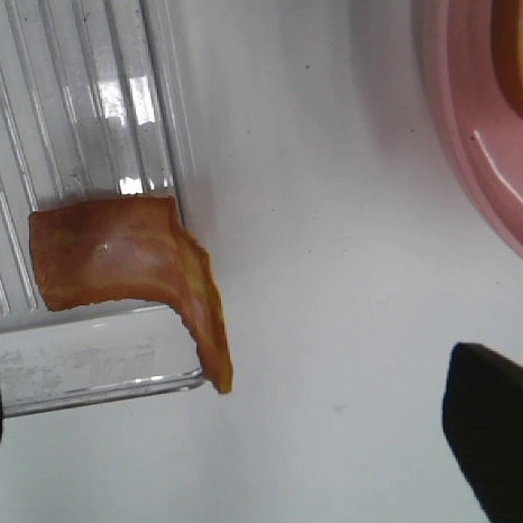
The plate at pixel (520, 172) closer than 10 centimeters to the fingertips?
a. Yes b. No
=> b. No
